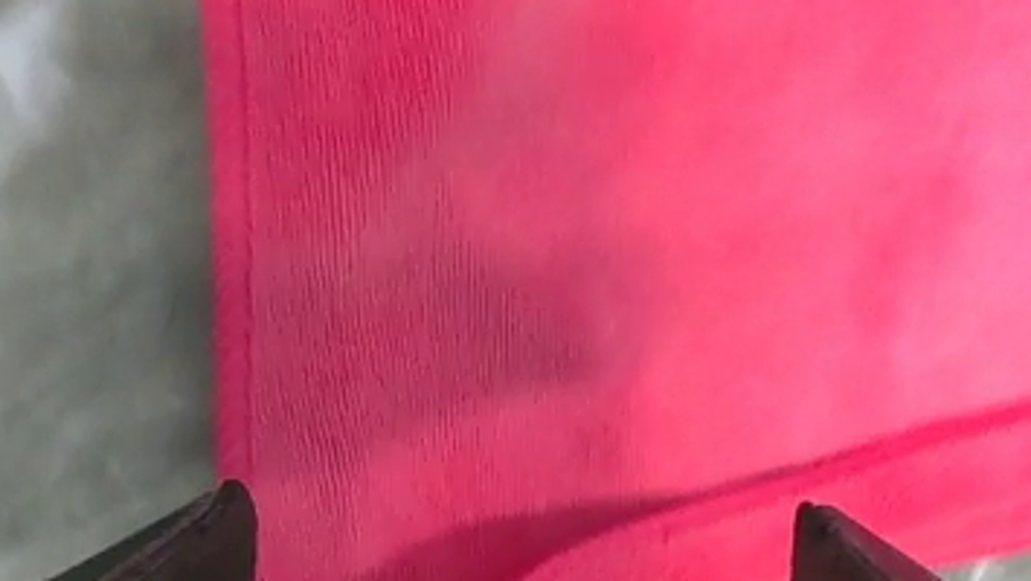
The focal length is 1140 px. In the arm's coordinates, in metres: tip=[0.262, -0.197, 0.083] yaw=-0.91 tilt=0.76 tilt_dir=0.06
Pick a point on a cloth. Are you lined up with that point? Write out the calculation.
Cloth: at (753, 91)
Going straight down, the gripper lands at: (362, 398)
Gap right in the image ≈ 0.080 m
Gap up in the image ≈ 0.053 m
Image right, in the arm's axes = (cos(yaw), sin(yaw)) = (cos(-0.91), sin(-0.91)) = (0.614, -0.790)
Image up, in the arm's axes = (-sin(yaw), cos(yaw)) = (0.790, 0.614)
Move = gap right · image right + gap up · image up = 0.080 · (0.614, -0.790) + 0.053 · (0.790, 0.614) = (0.091, -0.031) m
Target = tip + move = (0.262, -0.197) + (0.091, -0.031) = (0.353, -0.228) m
Distance to move = √(0.091² + (-0.031)²) = 0.096 m
Lined up (within 0.02 m)? 0.096 ≥ 0.02, so no
